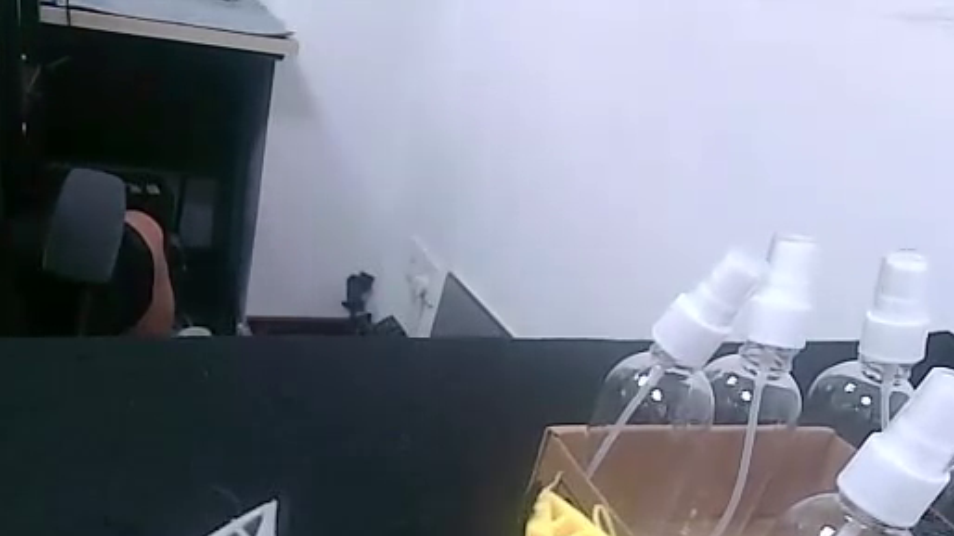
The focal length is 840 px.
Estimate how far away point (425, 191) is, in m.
1.882
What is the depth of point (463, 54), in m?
1.680
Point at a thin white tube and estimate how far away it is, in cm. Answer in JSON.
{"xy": [657, 370], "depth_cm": 31.6}
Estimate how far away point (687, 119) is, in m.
1.066
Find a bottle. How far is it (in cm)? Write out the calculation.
Pixel: (856, 395)
Endpoints: (837, 432), (927, 274)
Size in pixels = √((927 - 837)² + (432 - 274)²) = 182 px
True size ≈ 7.5 cm
Distance = focal length × true size / size in pixels = 840 × 7.5 / 182 = 34.6 cm
